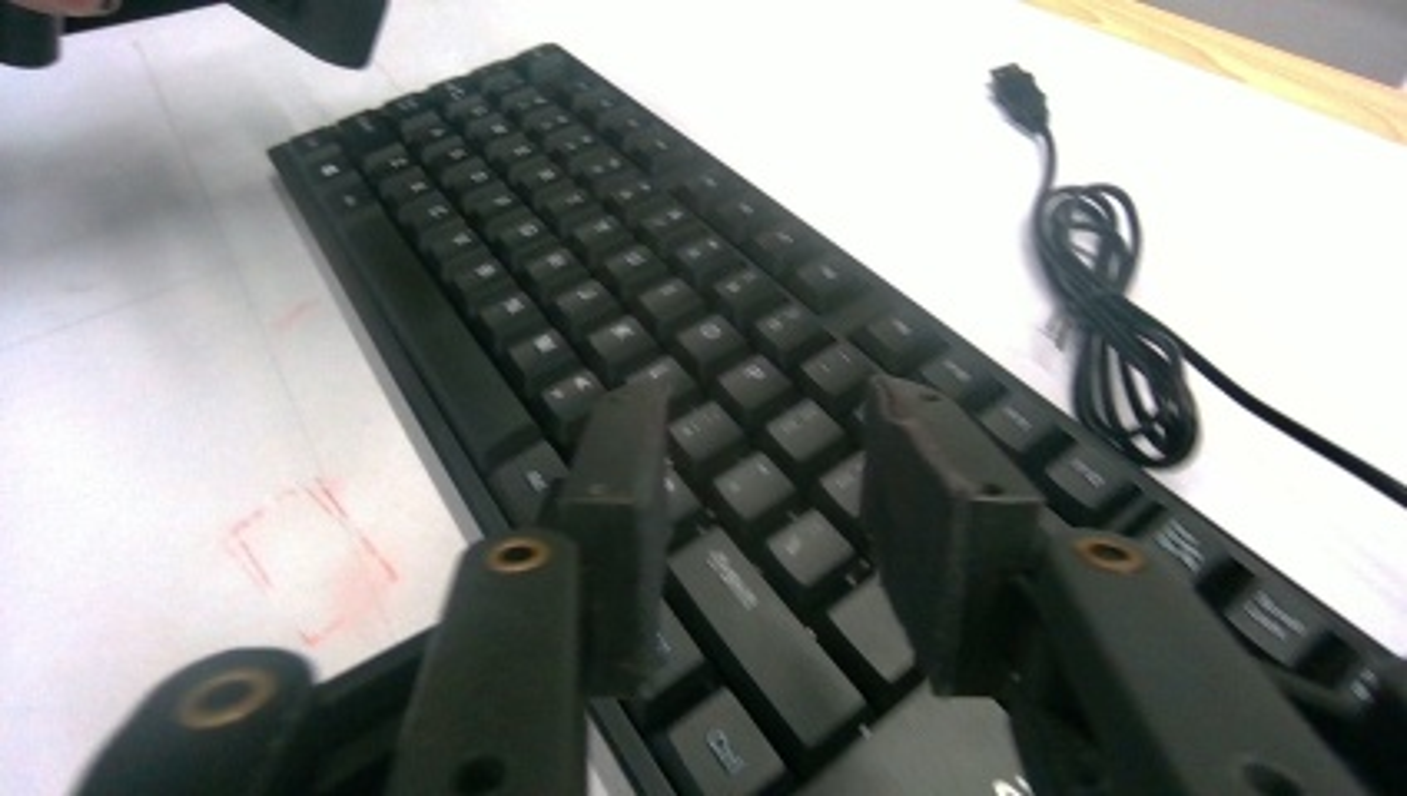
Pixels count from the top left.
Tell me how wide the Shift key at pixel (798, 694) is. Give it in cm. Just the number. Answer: 1.7
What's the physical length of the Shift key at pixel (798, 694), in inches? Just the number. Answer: 1.8
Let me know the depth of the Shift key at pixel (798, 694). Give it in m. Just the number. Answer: 0.132
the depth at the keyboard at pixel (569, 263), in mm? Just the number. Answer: 213
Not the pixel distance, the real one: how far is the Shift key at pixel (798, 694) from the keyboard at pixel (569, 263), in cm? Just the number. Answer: 13.7
